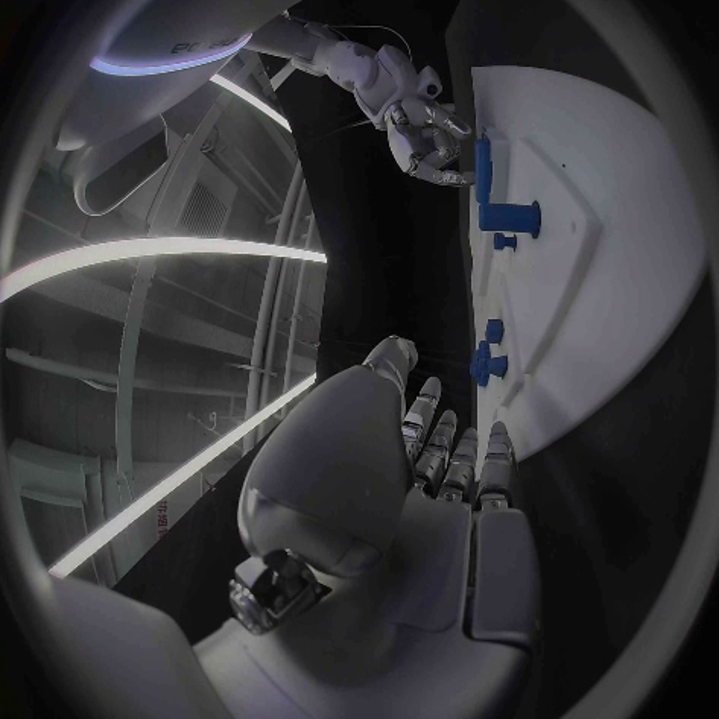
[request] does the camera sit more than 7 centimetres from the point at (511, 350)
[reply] Yes.
